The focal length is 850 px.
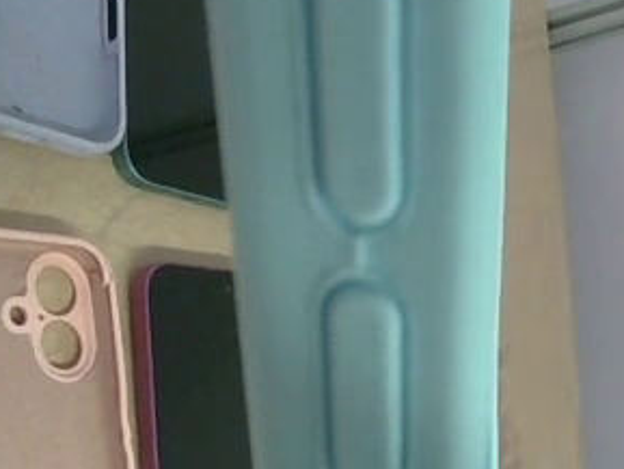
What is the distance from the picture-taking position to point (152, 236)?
318 millimetres

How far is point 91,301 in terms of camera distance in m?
0.283

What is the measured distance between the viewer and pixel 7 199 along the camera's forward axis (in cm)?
26.9

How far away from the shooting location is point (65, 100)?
0.292 meters

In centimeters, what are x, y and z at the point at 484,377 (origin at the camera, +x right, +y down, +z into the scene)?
(0.9, 0.8, 4.4)

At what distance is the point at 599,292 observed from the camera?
2.535 feet

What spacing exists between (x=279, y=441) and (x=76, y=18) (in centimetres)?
28.3

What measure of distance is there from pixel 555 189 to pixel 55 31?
529 millimetres

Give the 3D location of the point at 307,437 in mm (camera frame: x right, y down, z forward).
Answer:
(0, 11, 43)

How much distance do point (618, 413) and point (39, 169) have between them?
0.613 metres

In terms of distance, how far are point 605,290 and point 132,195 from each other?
0.570m

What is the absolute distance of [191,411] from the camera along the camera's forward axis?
303mm

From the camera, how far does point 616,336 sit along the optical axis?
2.478 ft

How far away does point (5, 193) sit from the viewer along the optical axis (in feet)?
0.883

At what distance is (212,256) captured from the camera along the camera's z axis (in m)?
0.344

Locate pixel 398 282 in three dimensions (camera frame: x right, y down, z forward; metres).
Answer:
(0.004, 0.002, 0.041)

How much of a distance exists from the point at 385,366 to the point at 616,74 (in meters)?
0.835
